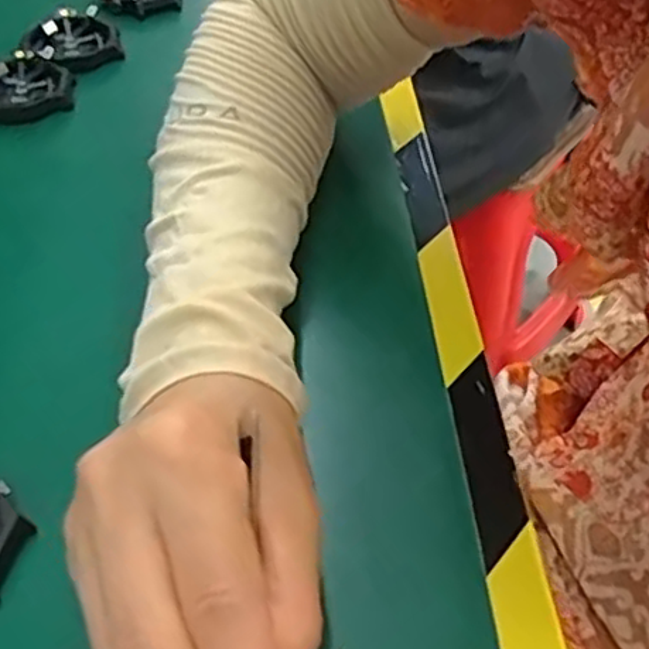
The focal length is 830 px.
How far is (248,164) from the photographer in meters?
0.314

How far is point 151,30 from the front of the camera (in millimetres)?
497

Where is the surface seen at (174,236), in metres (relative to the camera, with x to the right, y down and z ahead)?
(-0.054, -0.031, 0.300)

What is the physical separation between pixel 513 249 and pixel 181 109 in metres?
0.739

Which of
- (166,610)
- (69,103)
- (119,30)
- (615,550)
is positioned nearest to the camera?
(166,610)

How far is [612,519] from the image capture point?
39.2 centimetres

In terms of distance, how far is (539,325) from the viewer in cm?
116.7

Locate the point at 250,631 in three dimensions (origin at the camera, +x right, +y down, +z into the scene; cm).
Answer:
(-1.6, 6.8, 18.2)

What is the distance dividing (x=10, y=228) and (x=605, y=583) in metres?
0.362

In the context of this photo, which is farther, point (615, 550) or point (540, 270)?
point (540, 270)

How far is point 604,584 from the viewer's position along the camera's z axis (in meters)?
0.385

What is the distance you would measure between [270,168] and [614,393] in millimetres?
227

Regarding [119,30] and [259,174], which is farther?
[119,30]

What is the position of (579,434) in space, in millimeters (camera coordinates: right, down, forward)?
(135, 59, 436)

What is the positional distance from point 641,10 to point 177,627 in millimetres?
221

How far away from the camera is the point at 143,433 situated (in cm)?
19.7

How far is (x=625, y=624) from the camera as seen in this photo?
0.377 m

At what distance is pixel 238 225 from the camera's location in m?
0.293

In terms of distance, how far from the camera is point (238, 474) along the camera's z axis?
7.93 inches

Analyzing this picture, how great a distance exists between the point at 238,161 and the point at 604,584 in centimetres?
25.6

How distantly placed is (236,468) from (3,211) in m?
0.312

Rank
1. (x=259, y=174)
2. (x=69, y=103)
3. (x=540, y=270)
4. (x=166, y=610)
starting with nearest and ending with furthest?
(x=166, y=610) < (x=259, y=174) < (x=69, y=103) < (x=540, y=270)
